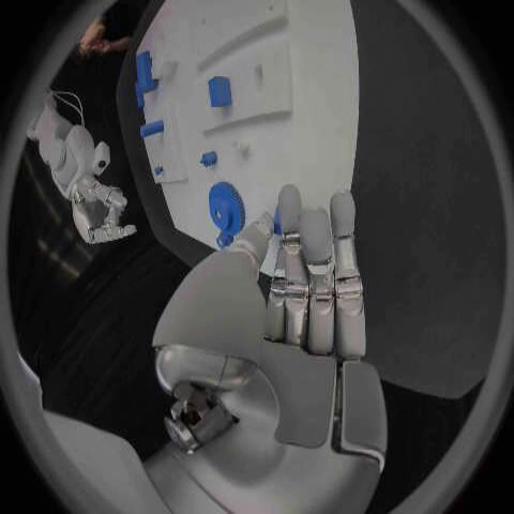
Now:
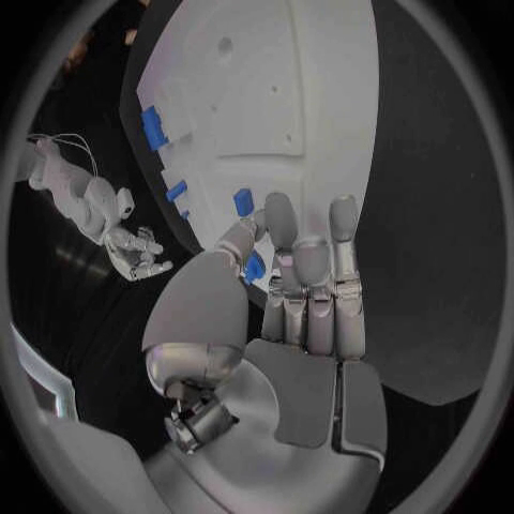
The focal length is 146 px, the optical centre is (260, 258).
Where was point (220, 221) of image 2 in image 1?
[193, 160]
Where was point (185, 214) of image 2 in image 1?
[158, 172]
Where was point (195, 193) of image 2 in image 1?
[171, 133]
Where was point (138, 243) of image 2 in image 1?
[102, 191]
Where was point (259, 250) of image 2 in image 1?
[236, 185]
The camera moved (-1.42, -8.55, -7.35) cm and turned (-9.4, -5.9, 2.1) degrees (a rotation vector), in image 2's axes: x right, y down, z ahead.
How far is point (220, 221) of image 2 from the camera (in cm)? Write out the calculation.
In image 1: (193, 160)
Lens distortion: too large to triangulate
Depth by eye ≈ 24.0 cm
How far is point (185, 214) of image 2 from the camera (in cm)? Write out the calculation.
In image 1: (158, 172)
Lens distortion: too large to triangulate
Depth by eye ≈ 28.6 cm
